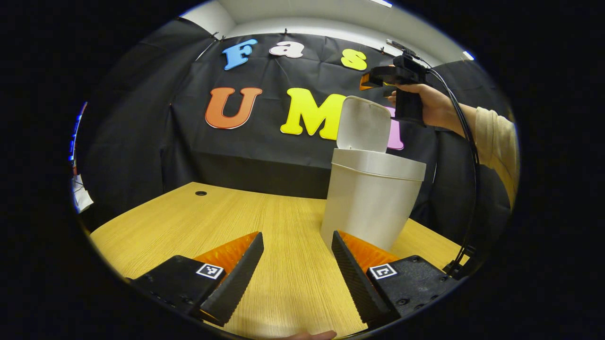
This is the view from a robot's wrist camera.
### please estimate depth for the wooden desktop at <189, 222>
Approximately 31.3cm

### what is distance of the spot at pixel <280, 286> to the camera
Approximately 19.1cm

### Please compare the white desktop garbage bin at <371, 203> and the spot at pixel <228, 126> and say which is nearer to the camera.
The white desktop garbage bin at <371, 203>

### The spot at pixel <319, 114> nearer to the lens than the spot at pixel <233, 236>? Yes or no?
No

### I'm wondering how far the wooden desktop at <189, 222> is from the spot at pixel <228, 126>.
Approximately 53.7cm

